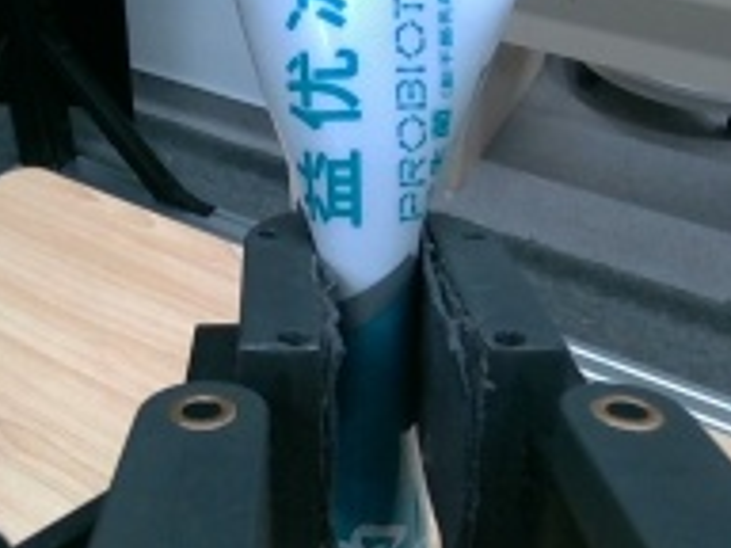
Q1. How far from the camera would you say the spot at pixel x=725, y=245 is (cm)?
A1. 153.4

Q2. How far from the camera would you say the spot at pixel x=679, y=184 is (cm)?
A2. 166.8

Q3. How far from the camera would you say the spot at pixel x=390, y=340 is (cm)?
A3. 9.5

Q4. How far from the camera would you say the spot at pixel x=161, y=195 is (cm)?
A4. 156.5

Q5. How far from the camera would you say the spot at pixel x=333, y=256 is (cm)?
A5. 9.2

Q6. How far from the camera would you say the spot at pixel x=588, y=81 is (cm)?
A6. 197.0

